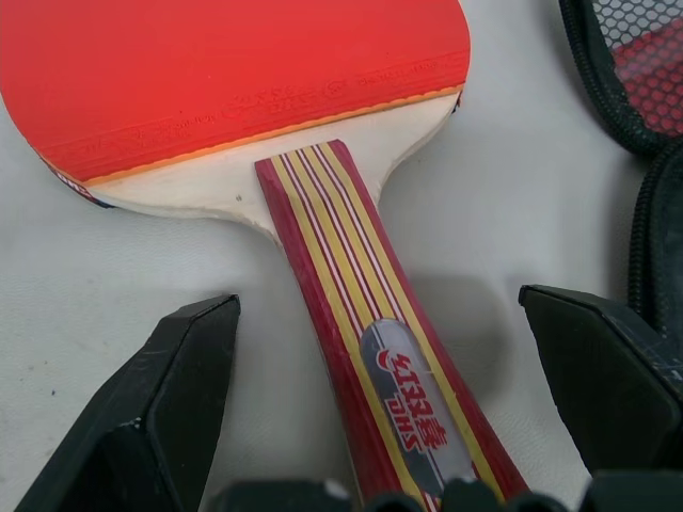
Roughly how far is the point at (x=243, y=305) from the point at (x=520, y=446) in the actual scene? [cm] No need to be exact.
8 cm
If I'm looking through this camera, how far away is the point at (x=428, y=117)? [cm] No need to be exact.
13 cm
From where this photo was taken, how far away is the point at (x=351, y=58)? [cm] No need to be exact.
13 cm
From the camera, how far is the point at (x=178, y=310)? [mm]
87 mm
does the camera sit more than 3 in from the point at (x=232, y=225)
yes
